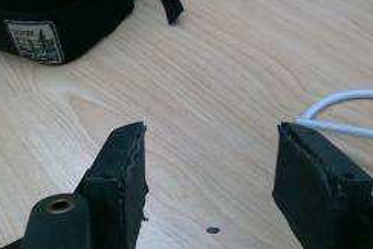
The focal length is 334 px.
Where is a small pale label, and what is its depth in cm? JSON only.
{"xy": [36, 40], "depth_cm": 22.3}
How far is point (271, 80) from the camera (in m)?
0.234
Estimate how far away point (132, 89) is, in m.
0.222
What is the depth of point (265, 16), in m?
0.288
